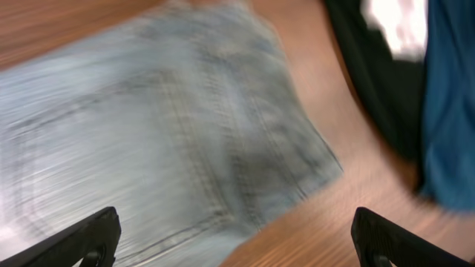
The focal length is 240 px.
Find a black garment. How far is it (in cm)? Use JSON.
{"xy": [387, 78], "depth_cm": 29.2}
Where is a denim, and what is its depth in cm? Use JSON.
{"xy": [157, 127], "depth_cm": 22.8}
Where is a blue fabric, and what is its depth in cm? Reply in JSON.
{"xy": [449, 108], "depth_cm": 29.1}
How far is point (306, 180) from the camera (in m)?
0.277
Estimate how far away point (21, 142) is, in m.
0.196
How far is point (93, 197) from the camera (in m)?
0.211
